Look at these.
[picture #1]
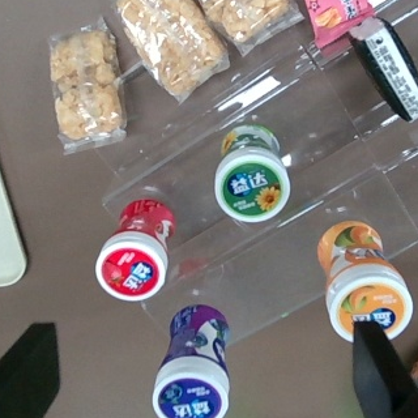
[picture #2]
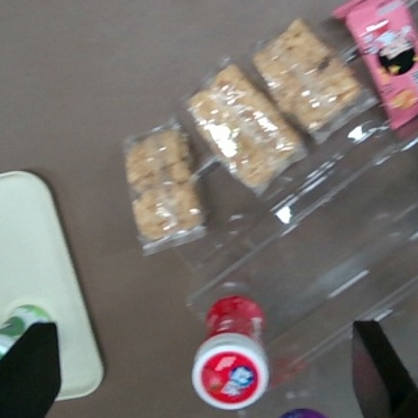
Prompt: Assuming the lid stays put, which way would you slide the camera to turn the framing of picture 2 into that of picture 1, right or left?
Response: right

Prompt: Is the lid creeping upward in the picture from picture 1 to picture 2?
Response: no

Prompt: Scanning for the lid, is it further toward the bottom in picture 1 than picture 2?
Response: no

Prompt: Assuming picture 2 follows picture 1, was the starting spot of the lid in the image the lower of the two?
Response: no

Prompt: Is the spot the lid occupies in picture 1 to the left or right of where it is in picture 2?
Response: left

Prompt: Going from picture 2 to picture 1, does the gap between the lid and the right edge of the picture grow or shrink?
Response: grow

